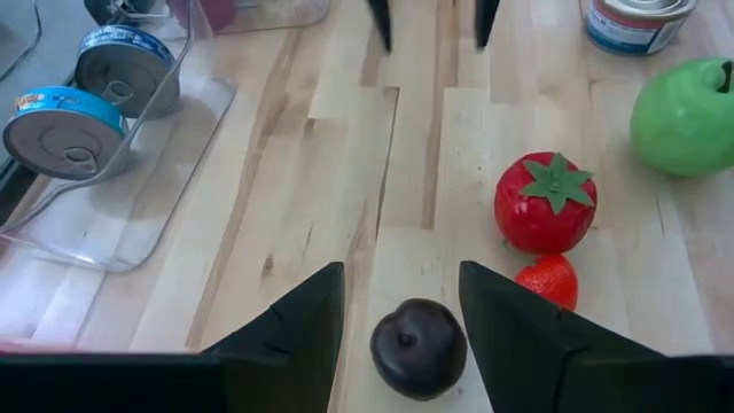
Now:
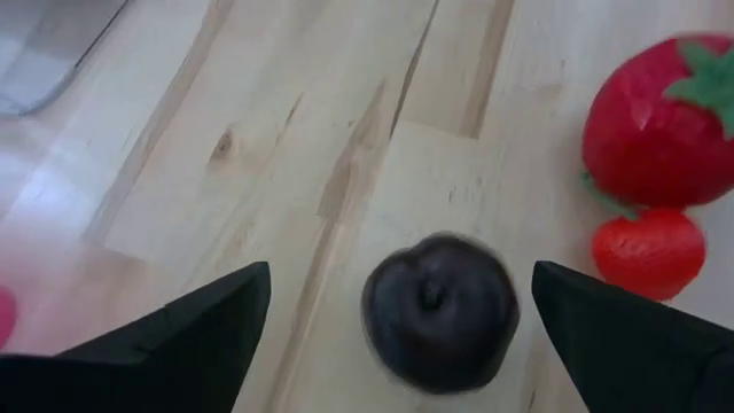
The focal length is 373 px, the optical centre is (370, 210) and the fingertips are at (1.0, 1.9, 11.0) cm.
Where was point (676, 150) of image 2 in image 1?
[538, 223]
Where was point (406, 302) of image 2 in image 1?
[394, 346]
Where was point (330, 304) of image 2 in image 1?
[354, 360]
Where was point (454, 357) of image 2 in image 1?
[426, 372]
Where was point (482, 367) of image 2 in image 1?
[444, 376]
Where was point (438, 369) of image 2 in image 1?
[418, 381]
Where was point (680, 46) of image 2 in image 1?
[524, 163]
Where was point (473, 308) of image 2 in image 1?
[432, 341]
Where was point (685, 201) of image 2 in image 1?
[558, 250]
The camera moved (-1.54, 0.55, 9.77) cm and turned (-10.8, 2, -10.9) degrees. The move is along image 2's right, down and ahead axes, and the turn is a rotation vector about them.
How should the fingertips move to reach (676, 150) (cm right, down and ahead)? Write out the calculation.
In image 1: (538, 223)
Lens distortion: small
Corrected for the turn = (538, 223) rotated by (10.8, -2, 10.9) degrees = (524, 183)
Disparity in x = 524 - 676 = -152 px
Pixels from centre = 524 - 370 = 154 px
Depth = (focal length · move right - pixels from centre · move ahead) / disparity = (373 · (-1.54) - 154 · 9.77) / (-152) = (-574.42 - 1504.58) / (-152) = -2079 / (-152) = 13.7 cm
Right of the camera = (x - centre x) · depth / focal length = (676 - 370) · 13.7 / 373 = 11.2 cm
Down from the camera = (y - centre y) · depth / focal length = (150 - 210) · 13.7 / 373 = -2.2 cm
Offset = (right, down, depth) - fingertips = (11.2, -2.2, 13.7) - (1.0, 1.9, 11.0) = (10.2, -4.1, 2.7) cm
Between the fingers? no
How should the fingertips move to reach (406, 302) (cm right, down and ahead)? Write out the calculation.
In image 1: (394, 346)
Lens distortion: small
Corrected for the turn = (394, 346) rotated by (10.8, -2, 10.9) degrees = (362, 272)
Disparity in x = 362 - 406 = -44 px
Pixels from centre = 362 - 370 = -8 px
Depth = (focal length · move right - pixels from centre · move ahead) / disparity = (373 · (-1.54) - (-8) · 9.77) / (-44) = (-574.42 - (-78.16)) / (-44) = -496.26 / (-44) = 11.3 cm
Right of the camera = (x - centre x) · depth / focal length = (406 - 370) · 11.3 / 373 = 1.1 cm
Down from the camera = (y - centre y) · depth / focal length = (302 - 210) · 11.3 / 373 = 2.8 cm
Offset = (right, down, depth) - fingertips = (1.1, 2.8, 11.3) - (1.0, 1.9, 11.0) = (0.1, 0.9, 0.3) cm
Between the fingers? yes
